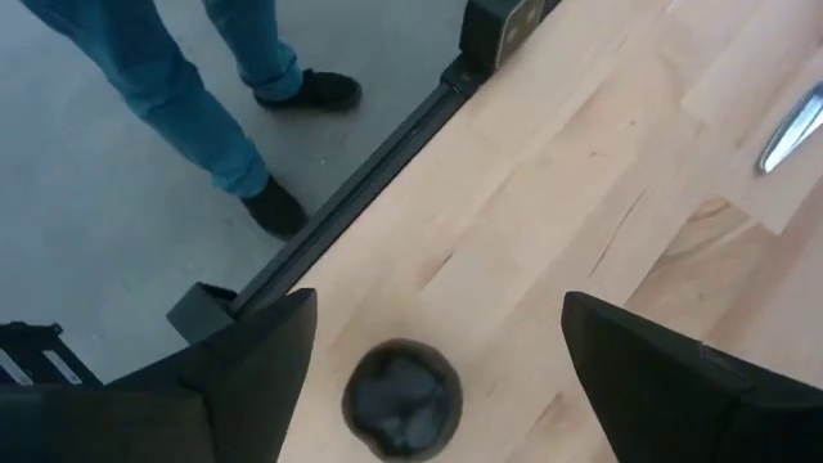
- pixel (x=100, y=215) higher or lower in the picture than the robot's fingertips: higher
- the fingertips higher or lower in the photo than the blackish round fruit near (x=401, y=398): higher
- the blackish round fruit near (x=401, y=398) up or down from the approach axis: down
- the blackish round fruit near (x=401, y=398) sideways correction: 1.3 centimeters to the left
